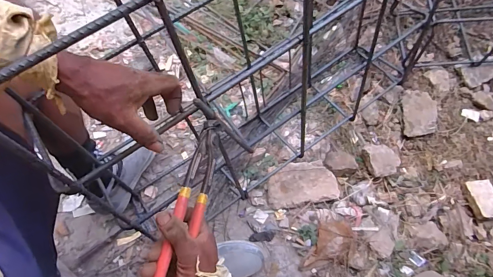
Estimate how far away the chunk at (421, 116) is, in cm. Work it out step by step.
Opposite edges: (416, 90), (416, 137)
Real size ≈ 13.0 cm
Apparent size = 137 − 90 = 47 px
Focal length ≈ 330 px
Distance = focal length × real size / apparent size = 330 × 13.0 / 47 = 91.3 cm
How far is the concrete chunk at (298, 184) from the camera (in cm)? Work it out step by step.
Opposite edges: (267, 191), (336, 178)
Real size ≈ 18.3 cm
Apparent size = √((336 − 267)² + (191 − 178)²) = 70 px
Distance = focal length × real size / apparent size = 330 × 18.3 / 70 = 86.3 cm
